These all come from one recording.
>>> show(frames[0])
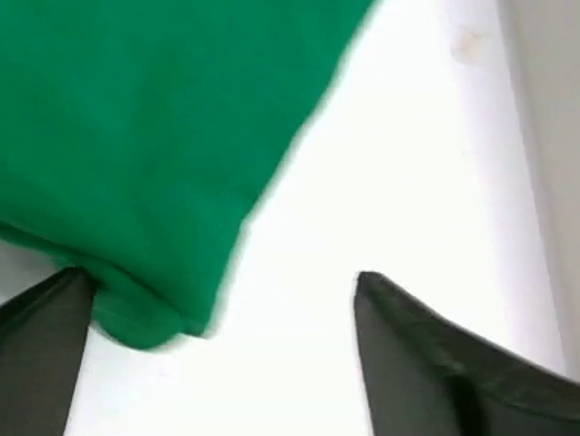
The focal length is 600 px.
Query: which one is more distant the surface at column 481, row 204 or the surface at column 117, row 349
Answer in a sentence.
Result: The surface at column 481, row 204 is more distant.
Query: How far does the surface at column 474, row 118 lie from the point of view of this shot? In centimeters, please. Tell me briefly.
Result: Roughly 40 cm from the viewpoint.
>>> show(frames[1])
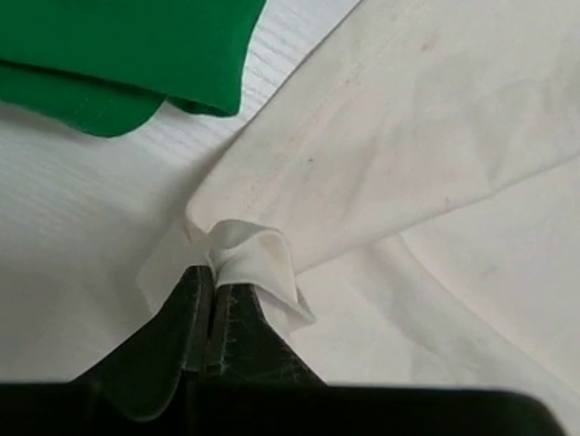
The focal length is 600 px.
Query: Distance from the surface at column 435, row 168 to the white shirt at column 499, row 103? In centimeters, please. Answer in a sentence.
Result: I get 4 cm.
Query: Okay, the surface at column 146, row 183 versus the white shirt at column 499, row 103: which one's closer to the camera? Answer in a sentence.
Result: The surface at column 146, row 183 is the nearer one.
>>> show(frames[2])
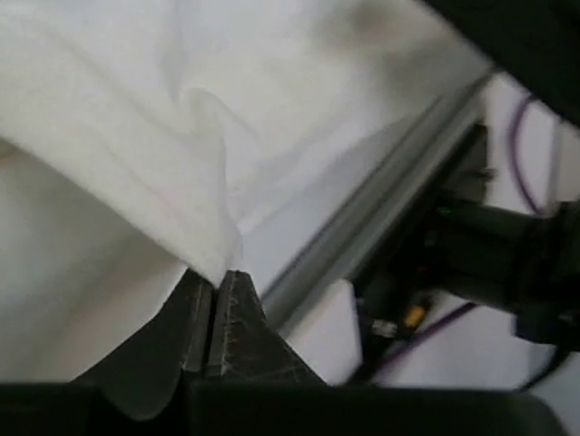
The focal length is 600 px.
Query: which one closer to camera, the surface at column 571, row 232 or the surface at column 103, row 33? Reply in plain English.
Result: The surface at column 103, row 33, by the look of it.
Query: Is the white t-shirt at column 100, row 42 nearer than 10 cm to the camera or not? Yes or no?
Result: No.
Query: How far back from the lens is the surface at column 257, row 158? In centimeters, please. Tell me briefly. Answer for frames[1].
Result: Roughly 22 cm from the viewpoint.
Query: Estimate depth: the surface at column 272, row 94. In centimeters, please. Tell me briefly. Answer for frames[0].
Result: Depth: 20 cm.
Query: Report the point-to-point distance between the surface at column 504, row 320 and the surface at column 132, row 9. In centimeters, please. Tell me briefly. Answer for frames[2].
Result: Best guess: 62 cm.
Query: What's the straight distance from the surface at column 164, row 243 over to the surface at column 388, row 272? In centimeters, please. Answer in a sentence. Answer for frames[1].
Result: That's roughly 9 cm.
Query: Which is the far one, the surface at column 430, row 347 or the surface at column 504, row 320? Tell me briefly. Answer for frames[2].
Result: The surface at column 504, row 320.
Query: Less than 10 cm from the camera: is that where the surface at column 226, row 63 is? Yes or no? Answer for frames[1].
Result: No.
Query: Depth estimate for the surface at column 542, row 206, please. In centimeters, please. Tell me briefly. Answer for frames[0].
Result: 51 cm or so.
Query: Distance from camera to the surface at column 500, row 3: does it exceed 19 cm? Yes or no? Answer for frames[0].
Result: Yes.
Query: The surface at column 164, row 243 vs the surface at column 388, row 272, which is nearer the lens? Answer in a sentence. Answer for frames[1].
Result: The nearer one is the surface at column 164, row 243.
